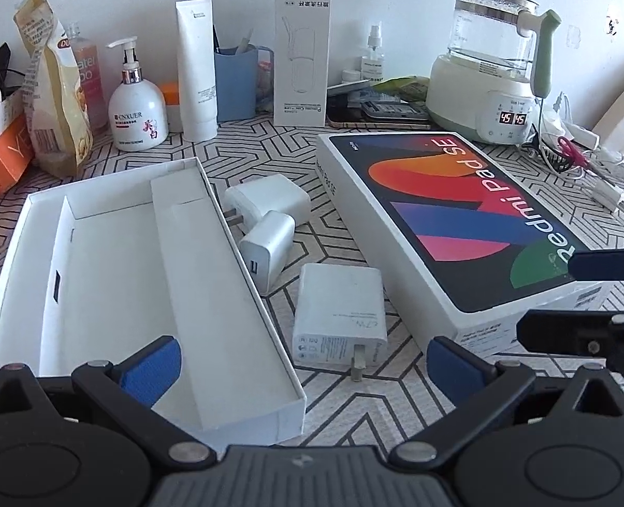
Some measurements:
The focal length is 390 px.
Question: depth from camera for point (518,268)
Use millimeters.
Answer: 237 millimeters

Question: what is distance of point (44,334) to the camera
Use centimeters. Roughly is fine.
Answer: 19 centimeters

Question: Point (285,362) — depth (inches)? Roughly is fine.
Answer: 7 inches

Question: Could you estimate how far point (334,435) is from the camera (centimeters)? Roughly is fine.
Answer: 19 centimeters

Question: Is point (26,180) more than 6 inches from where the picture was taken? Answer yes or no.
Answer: yes

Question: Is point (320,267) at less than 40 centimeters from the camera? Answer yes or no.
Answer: yes

